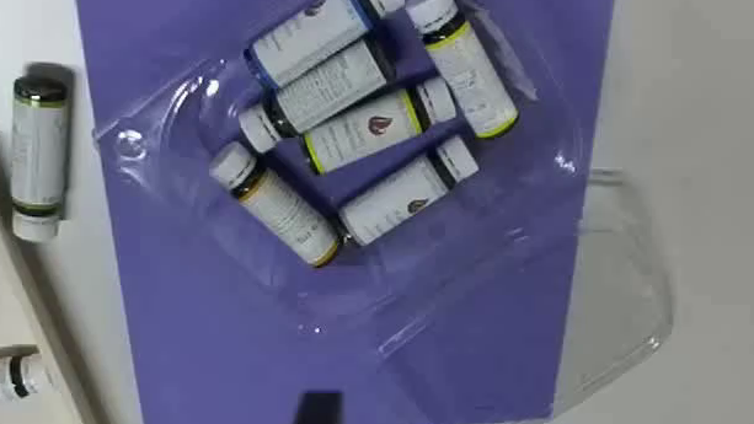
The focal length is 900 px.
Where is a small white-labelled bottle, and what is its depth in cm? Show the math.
Location: (391, 119)
Edges: (307, 154), (450, 94)
Apparent span = sqrt((450 - 307)**2 + (154 - 94)**2) = 155 px
Actual span ~ 7.7 cm
Depth = focal length * actual span / apparent span = 900 * 7.7 / 155 = 44.7 cm
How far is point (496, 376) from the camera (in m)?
0.569
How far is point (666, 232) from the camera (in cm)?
53.1
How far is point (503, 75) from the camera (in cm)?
45.8
